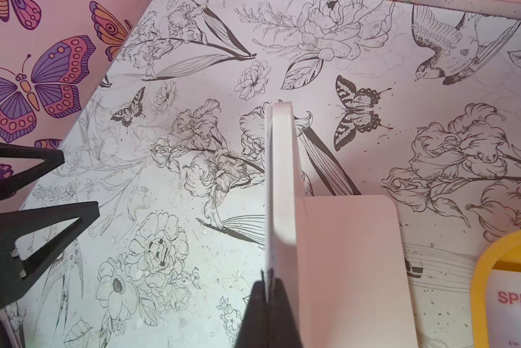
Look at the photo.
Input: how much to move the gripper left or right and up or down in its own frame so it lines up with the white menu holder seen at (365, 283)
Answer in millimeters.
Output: Right: 98 mm, then down: 144 mm
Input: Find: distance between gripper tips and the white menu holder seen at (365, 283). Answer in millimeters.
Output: Approximately 210 mm
